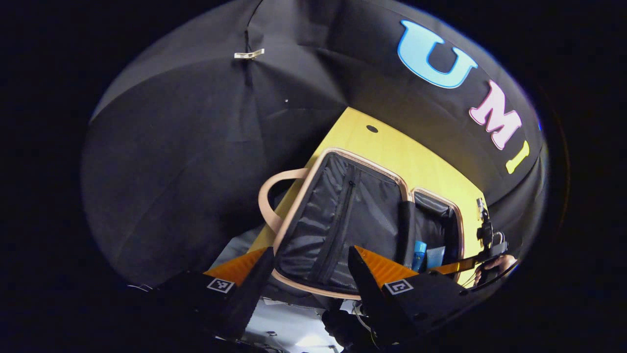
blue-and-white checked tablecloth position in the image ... can't see any blue-and-white checked tablecloth
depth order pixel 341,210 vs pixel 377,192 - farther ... pixel 377,192
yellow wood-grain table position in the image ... 392,151
